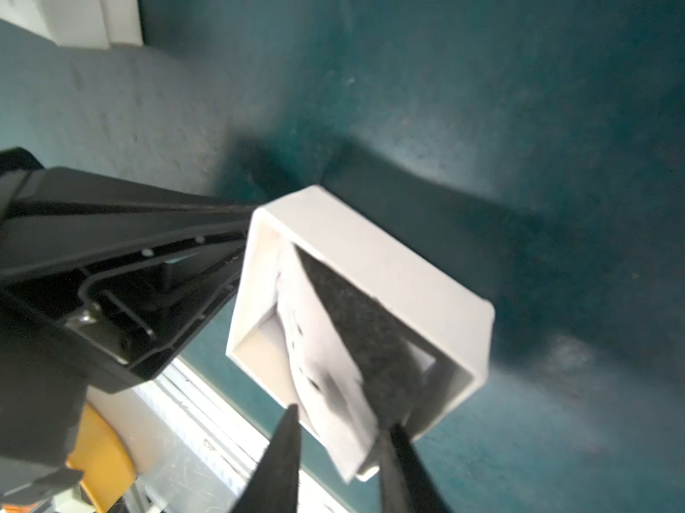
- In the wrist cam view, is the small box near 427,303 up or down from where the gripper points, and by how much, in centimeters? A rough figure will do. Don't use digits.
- Up by four centimetres
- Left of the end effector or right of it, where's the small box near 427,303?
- Right
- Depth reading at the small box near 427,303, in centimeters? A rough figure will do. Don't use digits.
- Eight centimetres
